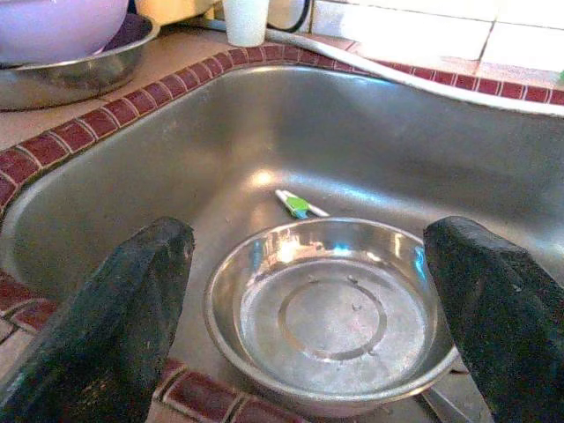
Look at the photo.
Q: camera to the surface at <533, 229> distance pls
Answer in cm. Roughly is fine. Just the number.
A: 34
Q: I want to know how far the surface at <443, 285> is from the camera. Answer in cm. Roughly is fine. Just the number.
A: 9
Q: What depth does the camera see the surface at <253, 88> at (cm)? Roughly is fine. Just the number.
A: 35
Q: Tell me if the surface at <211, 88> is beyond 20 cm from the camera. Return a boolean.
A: true
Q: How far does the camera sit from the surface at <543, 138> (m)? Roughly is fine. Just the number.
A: 0.30
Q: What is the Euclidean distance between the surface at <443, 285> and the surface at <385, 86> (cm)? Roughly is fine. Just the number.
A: 28
